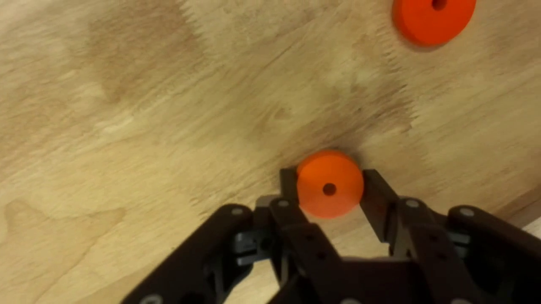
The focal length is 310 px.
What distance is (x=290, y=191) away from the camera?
5.48 inches

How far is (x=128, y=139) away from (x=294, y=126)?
3.52 inches

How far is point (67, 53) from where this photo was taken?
152 millimetres

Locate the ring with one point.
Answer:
(329, 202)

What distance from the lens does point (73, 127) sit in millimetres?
162

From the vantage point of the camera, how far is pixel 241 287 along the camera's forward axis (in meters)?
0.197

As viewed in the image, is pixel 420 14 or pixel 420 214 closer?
pixel 420 214

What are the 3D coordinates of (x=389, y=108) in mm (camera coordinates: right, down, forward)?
(64, -24, 169)

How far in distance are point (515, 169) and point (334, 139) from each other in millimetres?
111

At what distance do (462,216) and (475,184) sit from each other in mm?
86

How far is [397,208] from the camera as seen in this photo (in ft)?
0.409

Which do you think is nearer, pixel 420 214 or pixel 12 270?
pixel 420 214

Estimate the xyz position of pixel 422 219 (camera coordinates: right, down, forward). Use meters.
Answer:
(0.056, 0.024, 0.114)

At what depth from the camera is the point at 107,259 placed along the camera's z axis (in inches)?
7.30

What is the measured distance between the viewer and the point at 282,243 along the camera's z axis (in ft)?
0.346

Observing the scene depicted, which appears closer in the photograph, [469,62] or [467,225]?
[467,225]

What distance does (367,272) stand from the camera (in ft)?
0.296

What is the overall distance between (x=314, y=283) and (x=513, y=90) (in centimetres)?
16.8
